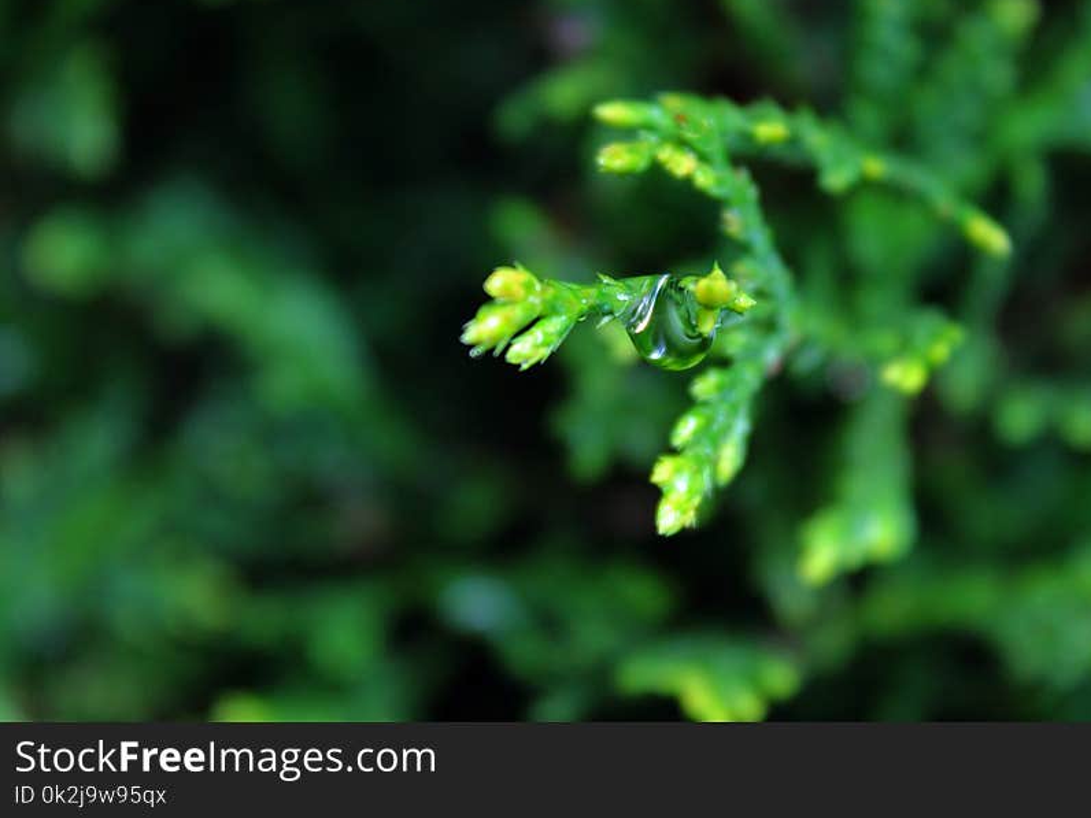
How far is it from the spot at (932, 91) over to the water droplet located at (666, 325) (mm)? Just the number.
37

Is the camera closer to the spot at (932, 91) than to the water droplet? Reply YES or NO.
NO

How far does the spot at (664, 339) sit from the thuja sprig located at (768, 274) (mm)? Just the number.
13

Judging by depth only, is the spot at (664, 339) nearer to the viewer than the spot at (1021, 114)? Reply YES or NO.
YES

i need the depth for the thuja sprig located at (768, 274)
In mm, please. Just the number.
93

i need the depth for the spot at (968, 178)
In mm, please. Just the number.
112

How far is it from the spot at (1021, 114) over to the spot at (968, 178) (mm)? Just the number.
5

